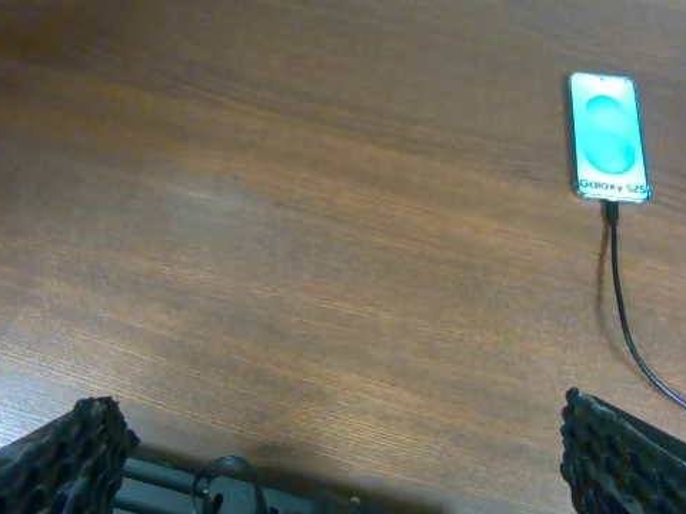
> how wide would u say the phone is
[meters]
0.069
